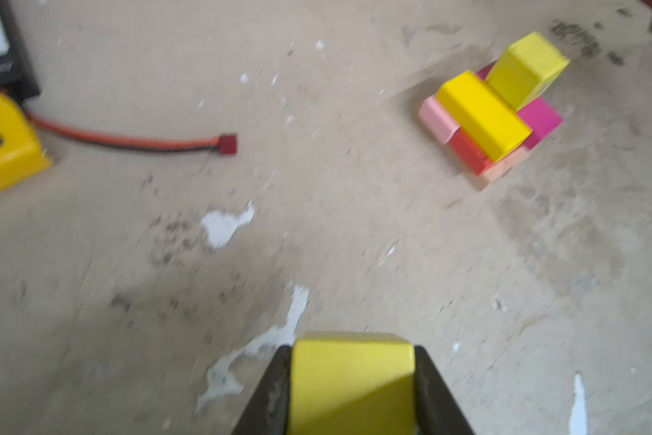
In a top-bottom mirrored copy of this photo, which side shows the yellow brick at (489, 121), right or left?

Right.

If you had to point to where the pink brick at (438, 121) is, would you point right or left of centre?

Right.

